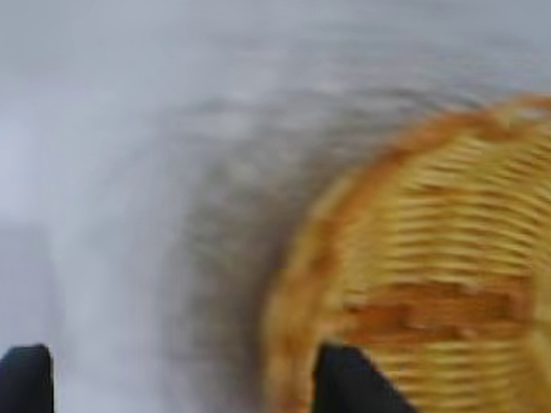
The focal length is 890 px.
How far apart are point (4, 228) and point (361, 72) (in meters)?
0.121

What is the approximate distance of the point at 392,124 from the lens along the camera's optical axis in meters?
0.284

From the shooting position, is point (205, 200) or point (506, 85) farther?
point (506, 85)

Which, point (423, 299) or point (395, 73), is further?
point (395, 73)

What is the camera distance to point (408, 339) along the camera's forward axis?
0.251m

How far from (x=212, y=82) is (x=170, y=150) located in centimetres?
2.2

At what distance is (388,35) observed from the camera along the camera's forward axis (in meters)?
0.280

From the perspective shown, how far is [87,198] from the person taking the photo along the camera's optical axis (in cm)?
21.8

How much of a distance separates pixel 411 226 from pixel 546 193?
4.9 cm

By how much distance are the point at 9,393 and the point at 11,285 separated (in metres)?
0.111

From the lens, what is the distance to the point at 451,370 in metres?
0.262

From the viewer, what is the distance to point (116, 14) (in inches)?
8.65

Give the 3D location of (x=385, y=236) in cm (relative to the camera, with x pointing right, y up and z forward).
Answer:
(2.9, -0.8, 24.5)

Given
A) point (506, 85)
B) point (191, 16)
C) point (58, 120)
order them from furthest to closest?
point (506, 85) > point (191, 16) > point (58, 120)

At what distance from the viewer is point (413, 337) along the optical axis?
0.827ft

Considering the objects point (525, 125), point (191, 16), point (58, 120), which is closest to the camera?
point (58, 120)

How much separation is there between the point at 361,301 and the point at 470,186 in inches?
1.90

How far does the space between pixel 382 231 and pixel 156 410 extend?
0.077 metres

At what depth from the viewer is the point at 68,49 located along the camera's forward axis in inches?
8.35

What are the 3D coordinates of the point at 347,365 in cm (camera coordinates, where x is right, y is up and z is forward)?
(0.9, -2.0, 11.5)

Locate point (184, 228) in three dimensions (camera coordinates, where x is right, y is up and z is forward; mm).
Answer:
(-24, -6, 238)

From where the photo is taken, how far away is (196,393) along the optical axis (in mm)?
244

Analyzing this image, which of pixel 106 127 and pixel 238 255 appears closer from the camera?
pixel 106 127
